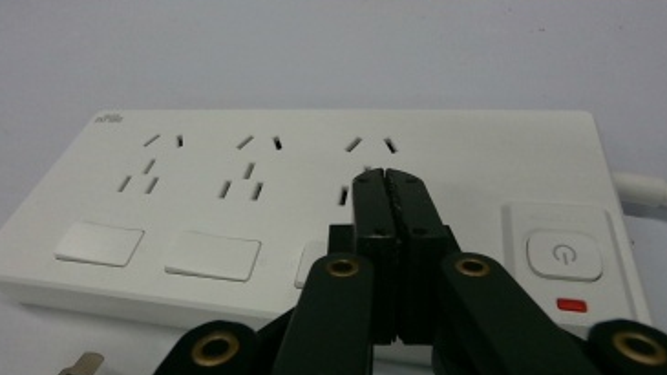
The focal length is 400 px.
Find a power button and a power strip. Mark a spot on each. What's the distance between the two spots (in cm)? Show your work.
Power button: at (565, 255), depth ~ 10.5 cm
Power strip: at (167, 231), depth ~ 13.4 cm
Difference across the image ~ 11.9 cm
Depth difference = 13.4 - 10.5 = 2.9 cm
Distance = sqrt(difference across the image**2 + depth difference**2) = sqrt(11.9**2 + 2.9**2) = 12.2 cm
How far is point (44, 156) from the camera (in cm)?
21.0
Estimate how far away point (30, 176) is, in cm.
20.2
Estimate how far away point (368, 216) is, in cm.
8.4
